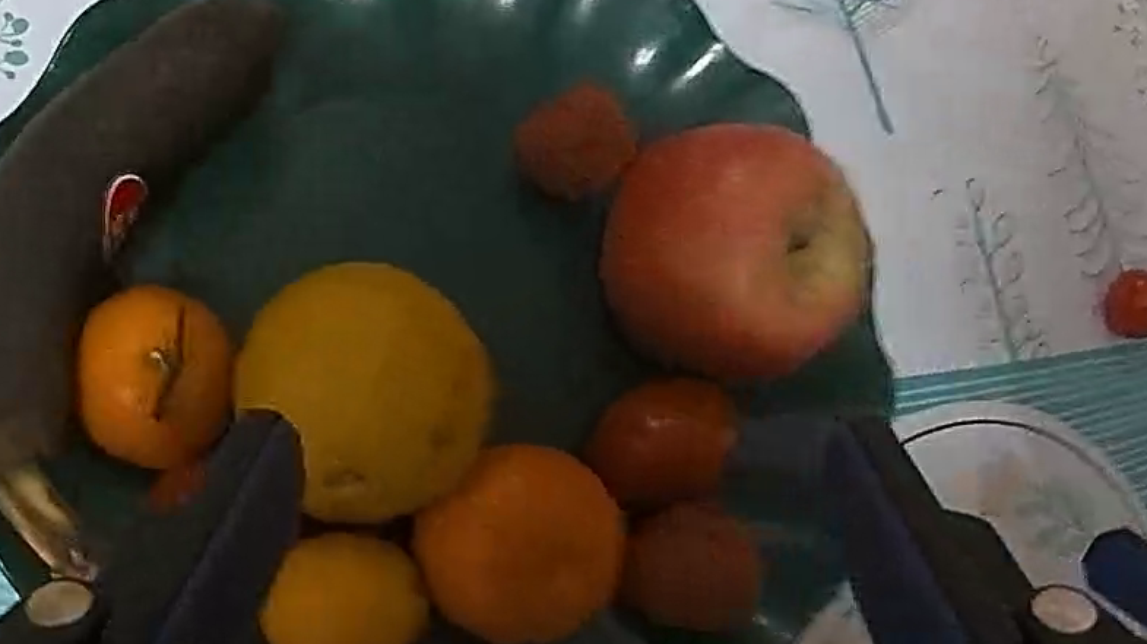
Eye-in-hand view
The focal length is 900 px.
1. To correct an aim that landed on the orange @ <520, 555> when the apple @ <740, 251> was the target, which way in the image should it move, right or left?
Right.
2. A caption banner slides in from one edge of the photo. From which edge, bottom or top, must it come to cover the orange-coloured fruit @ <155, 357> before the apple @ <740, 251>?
Bottom.
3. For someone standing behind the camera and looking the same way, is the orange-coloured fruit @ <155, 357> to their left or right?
Left.
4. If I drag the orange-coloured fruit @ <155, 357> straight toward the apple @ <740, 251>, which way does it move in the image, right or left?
Right.
